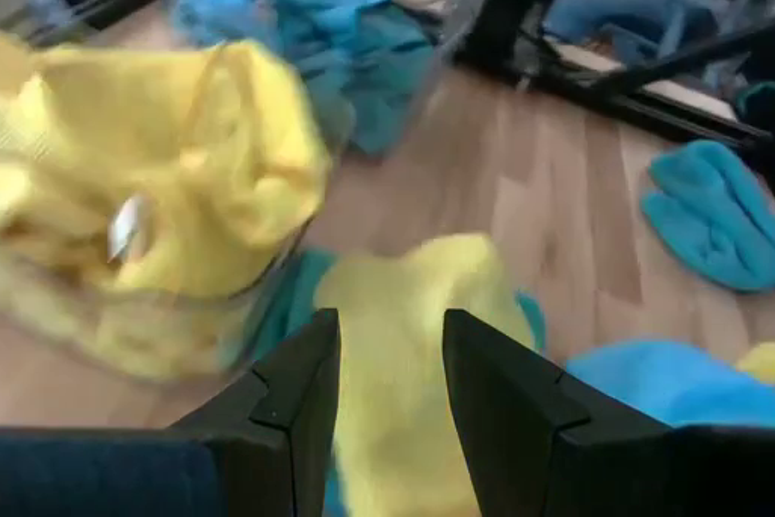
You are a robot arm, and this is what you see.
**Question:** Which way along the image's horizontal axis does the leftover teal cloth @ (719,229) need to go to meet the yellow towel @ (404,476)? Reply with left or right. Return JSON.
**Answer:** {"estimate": "left"}

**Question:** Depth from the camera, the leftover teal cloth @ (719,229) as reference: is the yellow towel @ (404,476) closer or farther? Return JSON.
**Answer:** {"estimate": "closer"}

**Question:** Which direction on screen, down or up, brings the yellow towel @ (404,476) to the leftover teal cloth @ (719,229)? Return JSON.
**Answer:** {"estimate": "up"}

